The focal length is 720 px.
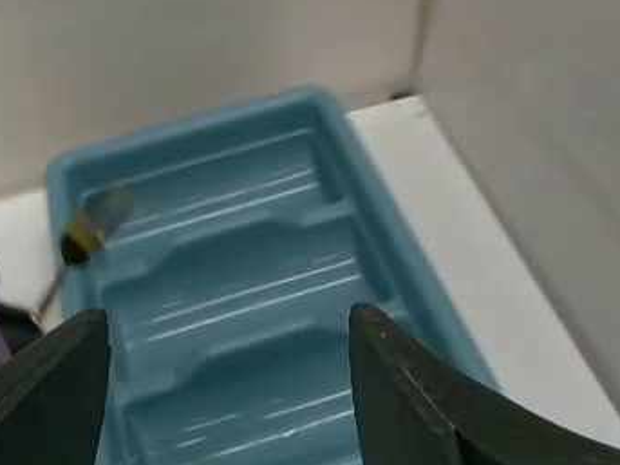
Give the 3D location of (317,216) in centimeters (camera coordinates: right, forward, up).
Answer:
(0.6, 67.3, 1.5)

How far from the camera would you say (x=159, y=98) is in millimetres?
757

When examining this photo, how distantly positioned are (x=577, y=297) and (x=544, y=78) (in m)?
0.193

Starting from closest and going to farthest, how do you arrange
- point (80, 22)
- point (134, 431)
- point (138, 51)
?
1. point (134, 431)
2. point (80, 22)
3. point (138, 51)

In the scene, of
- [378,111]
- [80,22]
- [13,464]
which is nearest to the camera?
[13,464]

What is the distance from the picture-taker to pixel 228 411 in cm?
58.9

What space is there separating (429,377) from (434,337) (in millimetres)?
473

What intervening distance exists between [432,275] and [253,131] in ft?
0.830

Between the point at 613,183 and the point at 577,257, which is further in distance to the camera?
the point at 577,257

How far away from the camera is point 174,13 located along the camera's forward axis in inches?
27.11

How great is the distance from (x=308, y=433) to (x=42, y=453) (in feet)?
1.664

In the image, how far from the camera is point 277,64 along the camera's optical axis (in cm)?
77.6

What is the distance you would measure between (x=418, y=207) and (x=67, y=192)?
350 mm

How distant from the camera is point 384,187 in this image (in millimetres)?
639

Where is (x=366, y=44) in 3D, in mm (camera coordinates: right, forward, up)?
(61, 794, 207)

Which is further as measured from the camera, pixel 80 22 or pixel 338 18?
pixel 338 18

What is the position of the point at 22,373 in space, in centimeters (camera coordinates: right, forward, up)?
(-4.2, 10.1, -2.1)

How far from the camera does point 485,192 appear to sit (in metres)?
0.750

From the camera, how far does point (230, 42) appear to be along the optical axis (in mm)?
734

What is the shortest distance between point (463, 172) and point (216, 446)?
0.388m

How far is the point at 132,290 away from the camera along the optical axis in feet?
2.101

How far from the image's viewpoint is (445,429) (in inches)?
3.25
